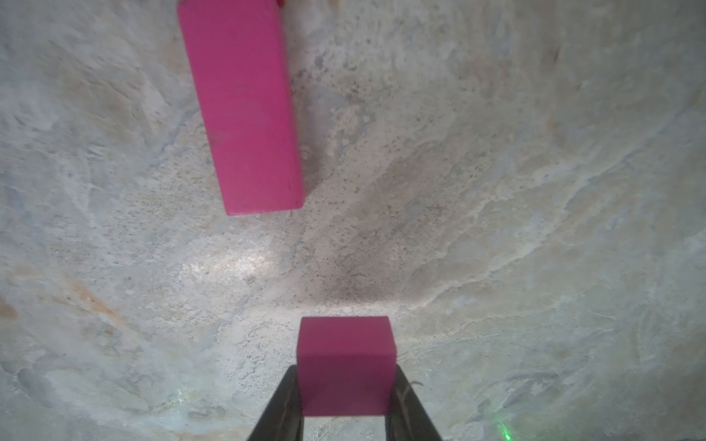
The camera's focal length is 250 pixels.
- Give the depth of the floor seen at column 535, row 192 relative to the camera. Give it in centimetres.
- 11.0 centimetres from the camera.
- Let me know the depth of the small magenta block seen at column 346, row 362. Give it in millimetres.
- Close to 78 millimetres.
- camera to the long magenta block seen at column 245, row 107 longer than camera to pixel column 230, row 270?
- No
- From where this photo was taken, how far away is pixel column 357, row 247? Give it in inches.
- About 4.6 inches from the camera.
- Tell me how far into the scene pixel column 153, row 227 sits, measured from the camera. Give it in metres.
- About 0.109 metres.
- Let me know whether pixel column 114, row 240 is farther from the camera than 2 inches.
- Yes
